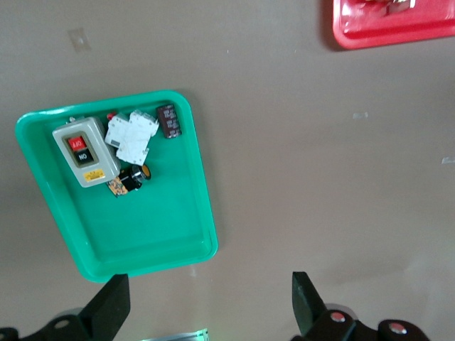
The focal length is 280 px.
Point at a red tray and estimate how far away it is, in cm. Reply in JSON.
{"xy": [362, 25], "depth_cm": 44.2}
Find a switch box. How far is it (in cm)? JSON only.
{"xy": [94, 163], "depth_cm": 41.6}
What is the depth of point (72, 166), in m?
0.41
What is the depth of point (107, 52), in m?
0.41
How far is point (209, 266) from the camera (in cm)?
59.0
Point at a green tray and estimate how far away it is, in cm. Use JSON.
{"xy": [157, 227], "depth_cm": 53.1}
